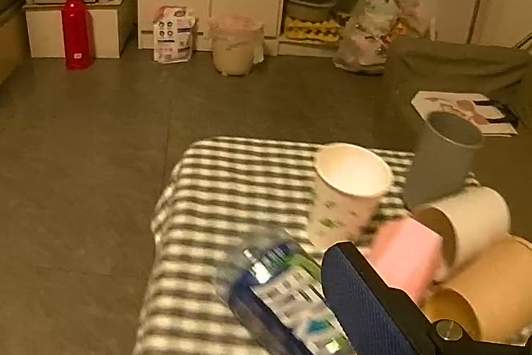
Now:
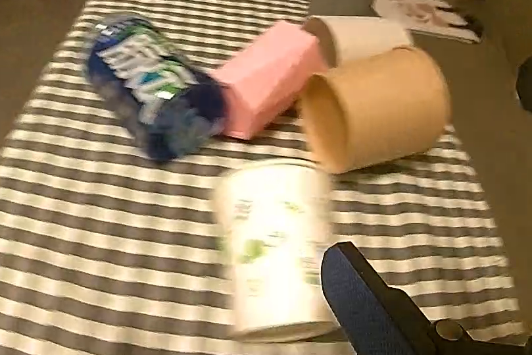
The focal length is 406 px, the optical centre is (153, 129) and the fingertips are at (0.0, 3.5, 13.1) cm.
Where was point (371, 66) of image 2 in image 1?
[495, 272]
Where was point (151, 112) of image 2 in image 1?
out of view
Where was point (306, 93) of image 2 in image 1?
[432, 296]
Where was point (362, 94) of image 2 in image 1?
[491, 307]
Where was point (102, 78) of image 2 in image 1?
[250, 310]
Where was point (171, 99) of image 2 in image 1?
[340, 350]
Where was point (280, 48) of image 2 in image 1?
[413, 254]
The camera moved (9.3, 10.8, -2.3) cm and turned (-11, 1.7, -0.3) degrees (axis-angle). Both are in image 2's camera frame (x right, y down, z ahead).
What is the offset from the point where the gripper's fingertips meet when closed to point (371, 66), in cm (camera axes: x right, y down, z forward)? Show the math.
In image 1: (495, 272)
Lens distortion: too large to triangulate
Depth ≈ 24.9 cm
Right of the camera ≈ 15.0 cm
Down from the camera ≈ -4.4 cm
Offset = (right, down, depth) - fingertips = (15.0, -4.4, 24.9) - (0.0, 3.5, 13.1) = (15.0, -7.9, 11.8) cm
Is that point where the fingertips would close? no
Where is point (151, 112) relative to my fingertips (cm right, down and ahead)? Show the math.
In image 1: out of view, so can't triangulate
Depth ≈ 24.3 cm
Right of the camera = (x - centre x) · depth / focal length = (151 - 153) · 24.3 / 406 = -0.1 cm
Down from the camera = (y - centre y) · depth / focal length = (112 - 129) · 24.3 / 406 = -1.0 cm
Offset = (right, down, depth) - fingertips = (-0.1, -1.0, 24.3) - (0.0, 3.5, 13.1) = (-0.1, -4.5, 11.2) cm
Is that point where the fingertips would close? no
